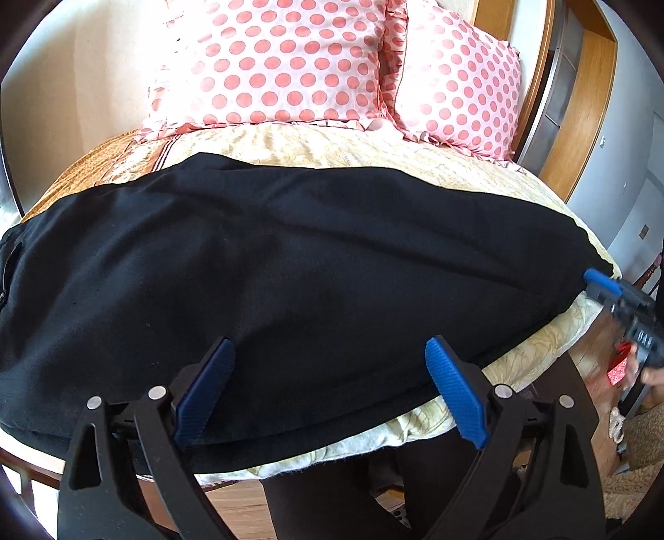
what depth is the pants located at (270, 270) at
5.7 inches.
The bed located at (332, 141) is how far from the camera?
14.2 inches.
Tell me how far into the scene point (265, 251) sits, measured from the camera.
6.1 inches.
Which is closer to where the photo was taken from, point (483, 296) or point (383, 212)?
Point (483, 296).
